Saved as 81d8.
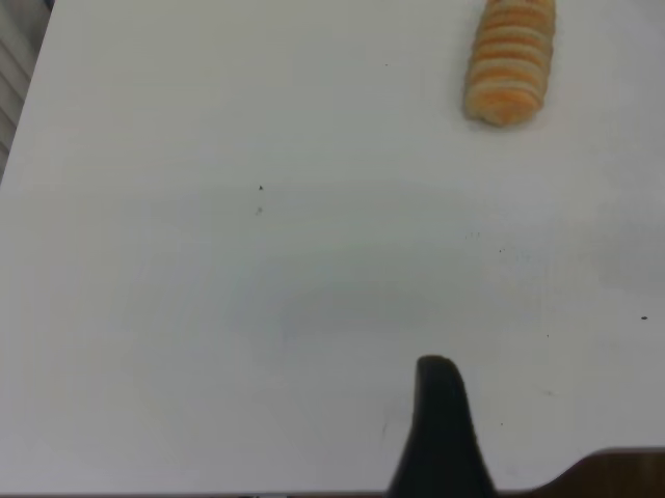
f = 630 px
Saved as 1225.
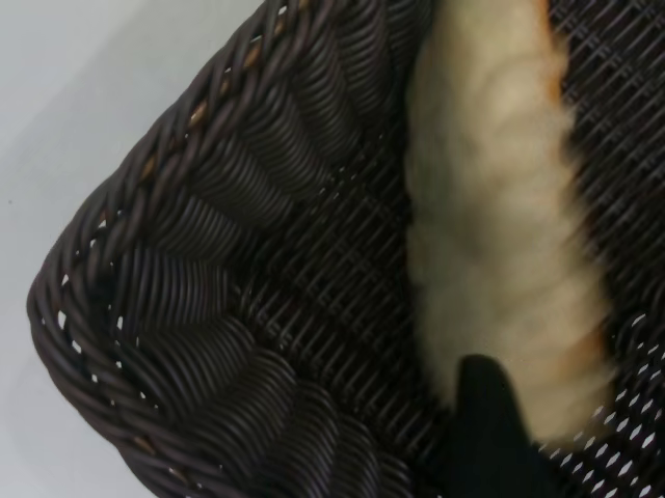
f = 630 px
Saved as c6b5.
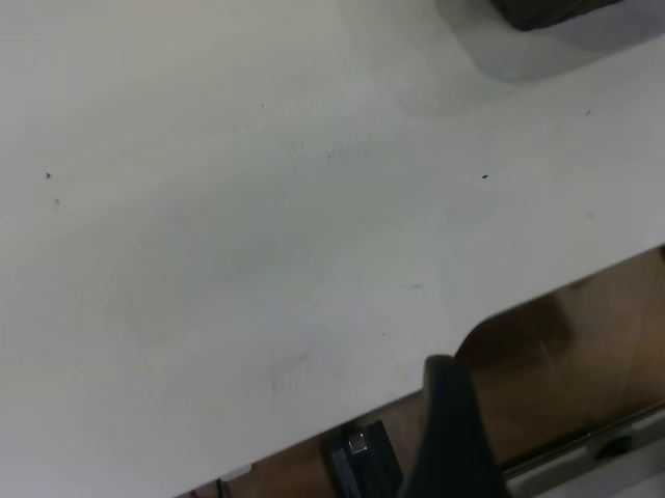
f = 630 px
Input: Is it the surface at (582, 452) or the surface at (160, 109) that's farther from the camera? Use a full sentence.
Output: Ranking the surface at (582, 452) and the surface at (160, 109) by depth, the farther comes out as the surface at (582, 452).
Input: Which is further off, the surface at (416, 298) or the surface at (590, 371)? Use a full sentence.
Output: When the surface at (416, 298) and the surface at (590, 371) are compared by camera distance, the farther is the surface at (590, 371).
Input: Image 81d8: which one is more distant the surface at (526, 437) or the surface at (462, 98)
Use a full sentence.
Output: Depth comparison of the surface at (526, 437) and the surface at (462, 98): the farther is the surface at (462, 98).
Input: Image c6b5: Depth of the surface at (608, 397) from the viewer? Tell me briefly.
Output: The surface at (608, 397) sits 1225 mm from the camera.
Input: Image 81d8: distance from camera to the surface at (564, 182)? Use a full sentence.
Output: Looking through the camera, the surface at (564, 182) is about 501 mm away.
